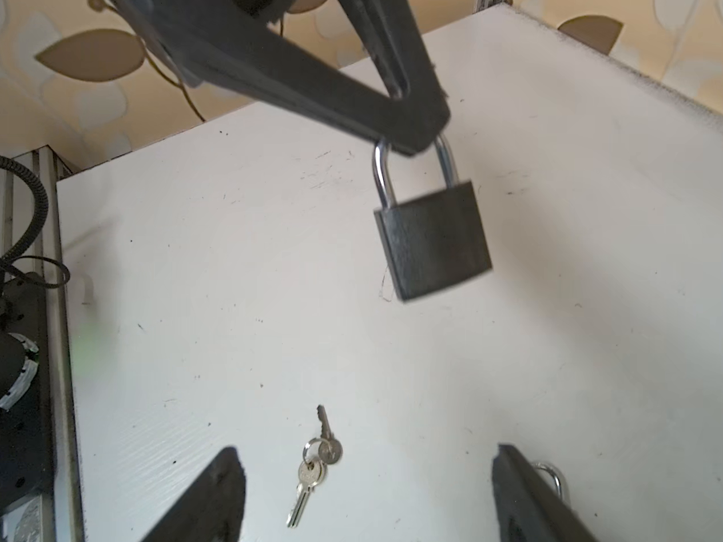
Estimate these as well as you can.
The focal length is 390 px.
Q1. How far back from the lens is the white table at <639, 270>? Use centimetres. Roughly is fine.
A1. 33 cm

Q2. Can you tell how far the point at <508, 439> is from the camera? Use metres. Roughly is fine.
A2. 0.27 m

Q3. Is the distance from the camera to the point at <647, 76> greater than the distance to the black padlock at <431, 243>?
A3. Yes

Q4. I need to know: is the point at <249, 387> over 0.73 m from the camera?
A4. No

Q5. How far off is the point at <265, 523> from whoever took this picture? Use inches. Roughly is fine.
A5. 10 in

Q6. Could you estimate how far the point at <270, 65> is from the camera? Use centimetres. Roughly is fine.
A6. 9 cm

